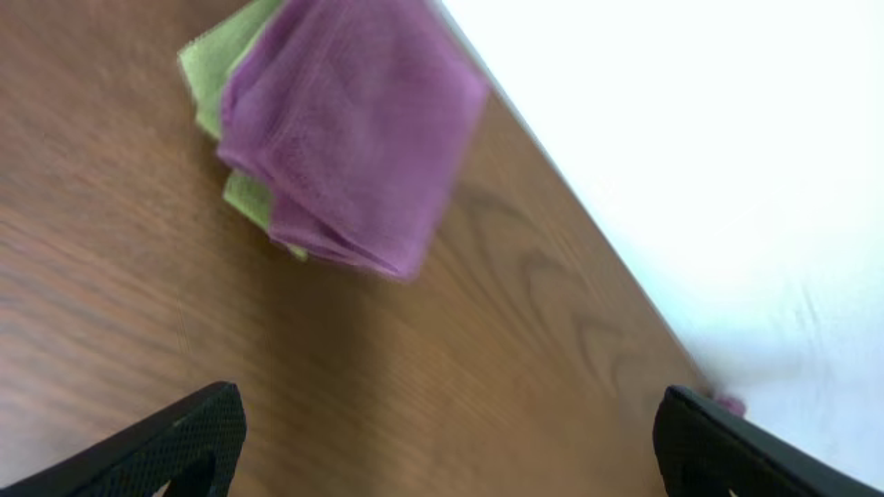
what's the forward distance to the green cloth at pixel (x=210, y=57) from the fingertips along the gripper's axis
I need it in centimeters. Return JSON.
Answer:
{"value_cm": 17}
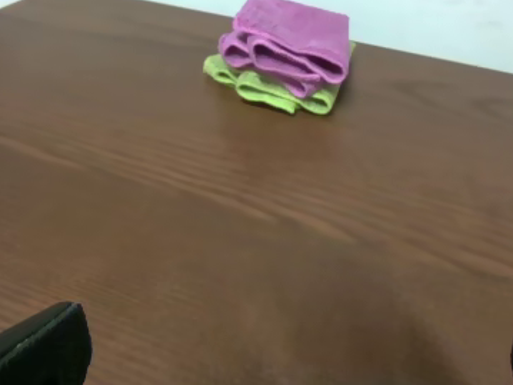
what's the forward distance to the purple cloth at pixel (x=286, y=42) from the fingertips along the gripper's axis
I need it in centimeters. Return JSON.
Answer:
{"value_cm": 37}
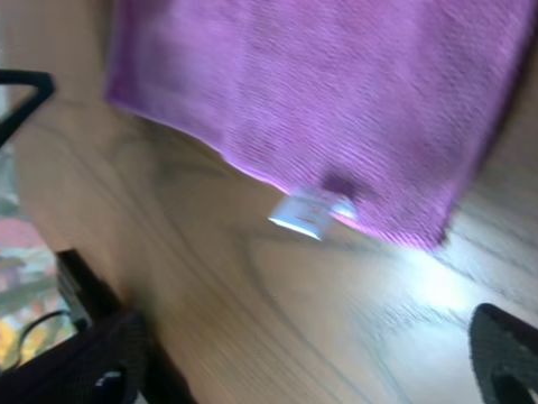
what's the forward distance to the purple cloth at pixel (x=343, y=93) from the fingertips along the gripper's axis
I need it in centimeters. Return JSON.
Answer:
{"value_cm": 9}
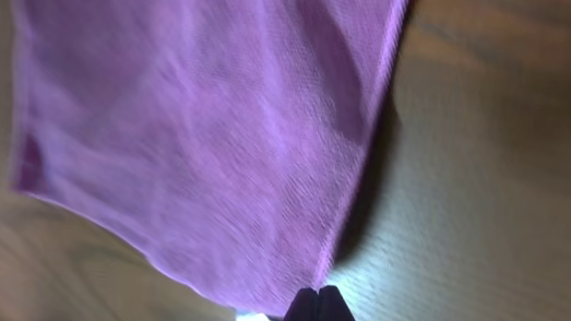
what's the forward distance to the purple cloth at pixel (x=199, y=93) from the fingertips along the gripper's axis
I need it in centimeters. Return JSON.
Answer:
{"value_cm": 14}
